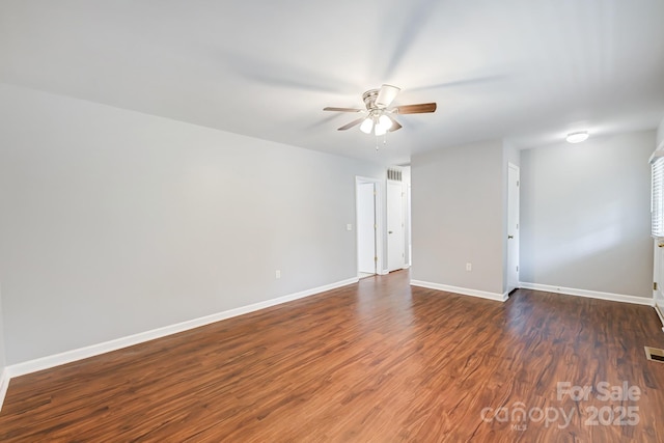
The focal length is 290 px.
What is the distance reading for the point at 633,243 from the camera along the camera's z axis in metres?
4.15

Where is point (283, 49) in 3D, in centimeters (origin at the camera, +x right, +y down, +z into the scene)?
(-33, -117, 195)

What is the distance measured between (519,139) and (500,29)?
3.19m

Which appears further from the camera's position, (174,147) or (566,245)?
(566,245)

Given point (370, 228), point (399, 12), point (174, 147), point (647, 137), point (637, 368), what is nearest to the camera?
point (399, 12)

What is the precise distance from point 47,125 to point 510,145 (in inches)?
228

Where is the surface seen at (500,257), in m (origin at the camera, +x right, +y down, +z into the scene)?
(2.57, 0.55, 4.37)

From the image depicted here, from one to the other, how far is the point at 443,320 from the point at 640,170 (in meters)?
3.59

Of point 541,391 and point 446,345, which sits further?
point 446,345

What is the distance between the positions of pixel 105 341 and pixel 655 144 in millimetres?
7169

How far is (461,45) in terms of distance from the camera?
1895 millimetres

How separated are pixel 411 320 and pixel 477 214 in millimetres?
2108

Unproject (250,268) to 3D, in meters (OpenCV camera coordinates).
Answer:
(-1.17, 0.67, 4.11)

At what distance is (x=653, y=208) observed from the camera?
3.84m

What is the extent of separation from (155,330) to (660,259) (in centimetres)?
606

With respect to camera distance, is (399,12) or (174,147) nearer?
(399,12)

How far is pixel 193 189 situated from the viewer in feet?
11.6

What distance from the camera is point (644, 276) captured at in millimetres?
4086

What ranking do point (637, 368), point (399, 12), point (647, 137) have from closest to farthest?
point (399, 12) < point (637, 368) < point (647, 137)

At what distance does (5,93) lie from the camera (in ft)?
7.97

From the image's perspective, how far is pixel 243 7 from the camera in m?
1.56

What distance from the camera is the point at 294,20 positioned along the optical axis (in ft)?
5.47

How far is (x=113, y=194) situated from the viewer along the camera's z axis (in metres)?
2.96
